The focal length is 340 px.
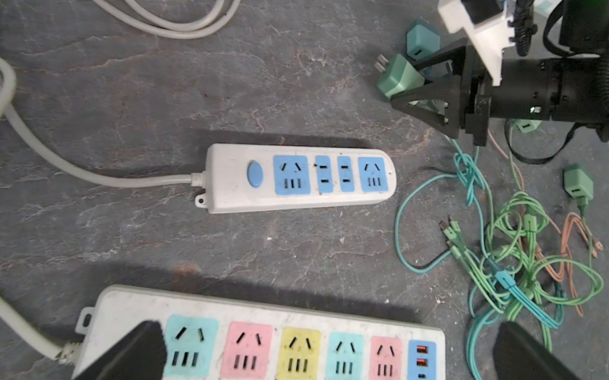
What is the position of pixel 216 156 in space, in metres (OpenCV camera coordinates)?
(-0.070, -0.028, 0.278)

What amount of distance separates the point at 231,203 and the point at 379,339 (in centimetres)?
17.2

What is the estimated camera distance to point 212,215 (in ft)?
0.98

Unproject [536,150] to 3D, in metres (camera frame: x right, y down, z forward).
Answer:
(0.383, -0.063, 0.524)

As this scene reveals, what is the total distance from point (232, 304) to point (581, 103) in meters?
0.34

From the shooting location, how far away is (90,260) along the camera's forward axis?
10.18 inches

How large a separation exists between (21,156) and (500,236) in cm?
51.4

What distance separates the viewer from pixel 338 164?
1.067 ft

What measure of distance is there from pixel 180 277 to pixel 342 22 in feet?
1.05

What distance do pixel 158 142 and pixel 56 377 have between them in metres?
0.16

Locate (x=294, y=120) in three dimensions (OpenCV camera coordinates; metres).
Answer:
(-0.009, -0.070, 0.347)

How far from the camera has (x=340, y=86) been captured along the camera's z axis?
379mm

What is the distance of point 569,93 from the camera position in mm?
279

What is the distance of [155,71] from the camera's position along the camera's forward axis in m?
0.30

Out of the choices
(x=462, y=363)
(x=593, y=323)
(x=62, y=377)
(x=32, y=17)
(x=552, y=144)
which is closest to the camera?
(x=62, y=377)

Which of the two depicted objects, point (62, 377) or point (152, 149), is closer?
point (62, 377)

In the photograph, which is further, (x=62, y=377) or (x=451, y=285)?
(x=451, y=285)

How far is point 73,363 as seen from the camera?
9.66 inches

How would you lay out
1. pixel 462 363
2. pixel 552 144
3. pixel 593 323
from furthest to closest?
pixel 552 144 → pixel 593 323 → pixel 462 363

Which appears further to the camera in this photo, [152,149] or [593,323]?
[593,323]

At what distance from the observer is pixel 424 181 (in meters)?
0.41

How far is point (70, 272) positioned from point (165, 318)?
0.07 m

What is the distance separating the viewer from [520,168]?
19.54 inches
